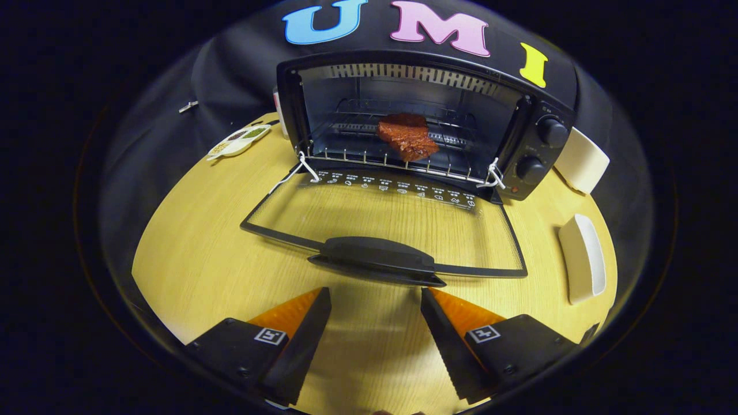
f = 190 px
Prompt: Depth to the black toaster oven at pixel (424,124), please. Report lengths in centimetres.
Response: approximately 19.5 centimetres

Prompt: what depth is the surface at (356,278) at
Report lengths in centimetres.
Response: approximately 16.6 centimetres

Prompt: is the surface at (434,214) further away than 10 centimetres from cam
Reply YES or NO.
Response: YES

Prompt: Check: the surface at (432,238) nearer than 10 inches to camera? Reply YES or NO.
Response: YES

